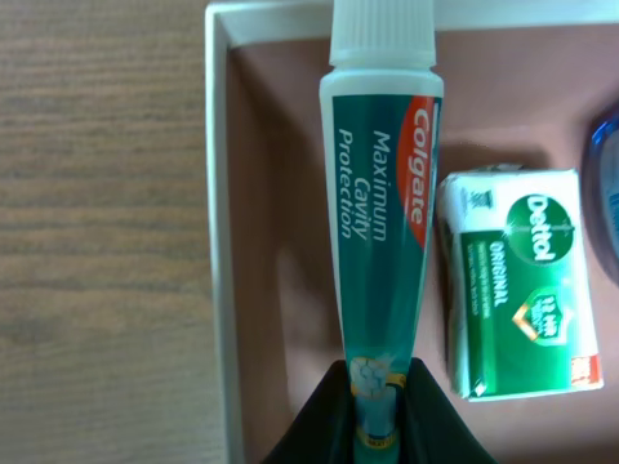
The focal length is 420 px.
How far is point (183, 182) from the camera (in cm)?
18.3
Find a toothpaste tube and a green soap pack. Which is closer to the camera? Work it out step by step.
Toothpaste tube: at (382, 221), depth ~ 7.0 cm
Green soap pack: at (519, 286), depth ~ 15.4 cm
Depths: 7.0 < 15.4
Answer: toothpaste tube
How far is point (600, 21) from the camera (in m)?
0.117
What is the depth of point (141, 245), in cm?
17.7
